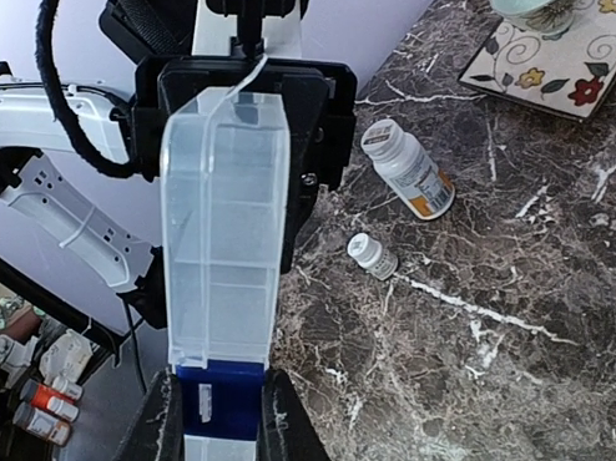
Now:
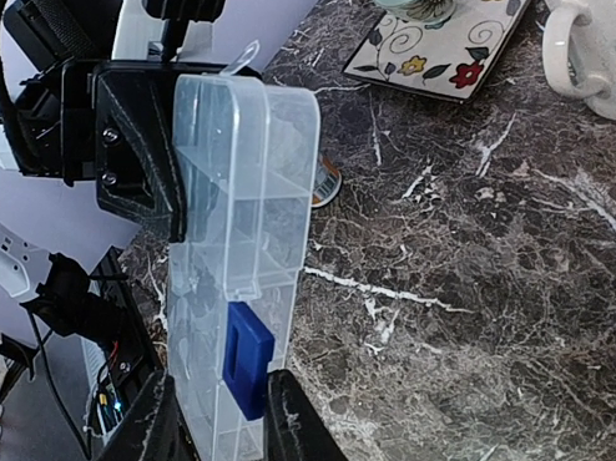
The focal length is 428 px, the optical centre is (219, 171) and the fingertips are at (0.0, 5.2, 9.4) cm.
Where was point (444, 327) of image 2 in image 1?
[547, 357]
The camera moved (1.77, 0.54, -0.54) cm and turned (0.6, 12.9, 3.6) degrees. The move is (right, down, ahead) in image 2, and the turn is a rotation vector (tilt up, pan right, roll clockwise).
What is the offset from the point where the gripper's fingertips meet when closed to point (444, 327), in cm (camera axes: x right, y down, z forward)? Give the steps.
In image 1: (547, 357)
Lens distortion: too large to triangulate
Depth ≈ 26.2 cm
Right of the camera ≈ 16.0 cm
Down from the camera ≈ 11.0 cm
From the fingertips = (right, down, depth) − fingertips = (16.0, 11.0, 26.2) − (0.0, 5.2, 9.4) = (16.0, 5.8, 16.8) cm
Between the fingers? no
